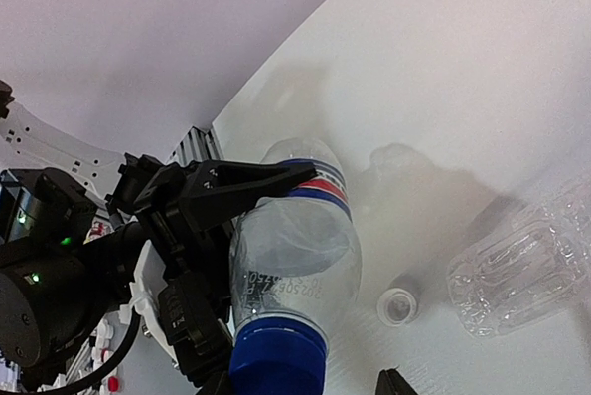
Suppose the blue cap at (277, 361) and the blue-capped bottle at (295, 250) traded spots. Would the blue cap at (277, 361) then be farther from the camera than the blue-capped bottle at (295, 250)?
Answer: yes
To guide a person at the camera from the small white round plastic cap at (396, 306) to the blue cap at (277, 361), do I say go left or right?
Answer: left
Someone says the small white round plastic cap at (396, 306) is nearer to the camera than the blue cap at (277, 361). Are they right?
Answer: no
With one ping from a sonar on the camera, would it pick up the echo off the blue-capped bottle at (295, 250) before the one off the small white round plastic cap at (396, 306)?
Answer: yes
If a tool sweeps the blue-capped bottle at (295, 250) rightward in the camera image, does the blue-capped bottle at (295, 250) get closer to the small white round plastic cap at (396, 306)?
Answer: yes
